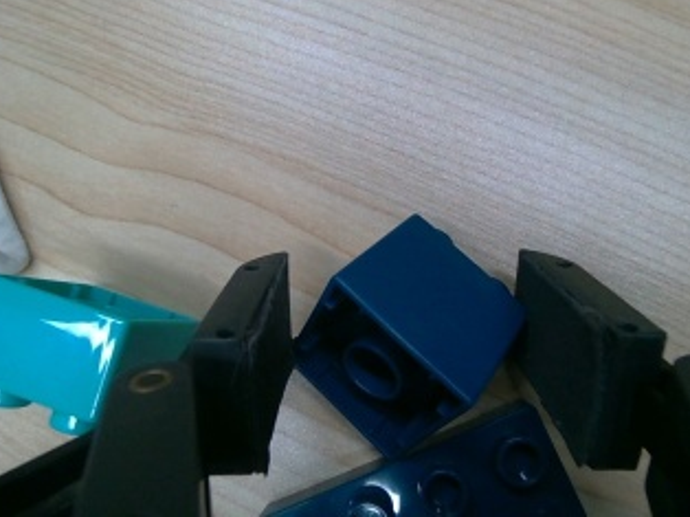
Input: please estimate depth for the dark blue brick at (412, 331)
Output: The range from the camera to the dark blue brick at (412, 331) is 3.0in.
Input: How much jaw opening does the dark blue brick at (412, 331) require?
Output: The dark blue brick at (412, 331) measures 1.2in across.
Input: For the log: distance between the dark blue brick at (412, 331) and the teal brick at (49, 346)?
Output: The real-world distance between the dark blue brick at (412, 331) and the teal brick at (49, 346) is approximately 2.5in.
